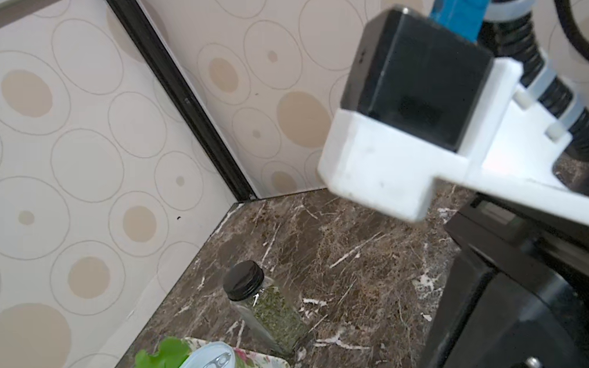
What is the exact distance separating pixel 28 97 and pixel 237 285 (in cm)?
41.5

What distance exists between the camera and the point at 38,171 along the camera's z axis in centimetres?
60.0

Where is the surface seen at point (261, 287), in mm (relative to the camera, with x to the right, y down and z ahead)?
(-33, 102, 405)

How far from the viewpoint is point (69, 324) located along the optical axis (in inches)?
23.28

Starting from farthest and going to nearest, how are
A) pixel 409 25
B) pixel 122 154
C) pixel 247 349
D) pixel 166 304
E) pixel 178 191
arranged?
pixel 178 191 > pixel 122 154 > pixel 166 304 > pixel 247 349 > pixel 409 25

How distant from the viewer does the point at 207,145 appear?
818 millimetres

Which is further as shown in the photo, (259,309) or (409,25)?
(259,309)

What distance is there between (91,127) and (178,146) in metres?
0.151

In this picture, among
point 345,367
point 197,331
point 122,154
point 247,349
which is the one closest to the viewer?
point 345,367

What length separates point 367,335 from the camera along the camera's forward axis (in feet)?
1.310

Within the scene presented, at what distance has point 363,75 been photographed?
0.323 ft

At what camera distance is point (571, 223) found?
0.111 m

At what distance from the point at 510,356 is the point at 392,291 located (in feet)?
1.082

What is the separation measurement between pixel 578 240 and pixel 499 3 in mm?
69

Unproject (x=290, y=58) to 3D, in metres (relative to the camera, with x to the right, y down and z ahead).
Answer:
(-0.001, -0.186, 0.660)

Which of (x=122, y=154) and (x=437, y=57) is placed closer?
(x=437, y=57)

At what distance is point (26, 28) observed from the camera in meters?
0.620

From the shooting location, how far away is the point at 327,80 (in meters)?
0.654

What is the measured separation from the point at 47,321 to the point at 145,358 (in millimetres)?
265

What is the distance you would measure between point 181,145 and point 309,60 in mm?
299

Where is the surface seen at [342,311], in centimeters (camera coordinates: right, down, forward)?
(5.8, 14.2, 44.5)

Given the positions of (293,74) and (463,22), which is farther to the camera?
(293,74)

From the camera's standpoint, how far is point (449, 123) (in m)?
0.097
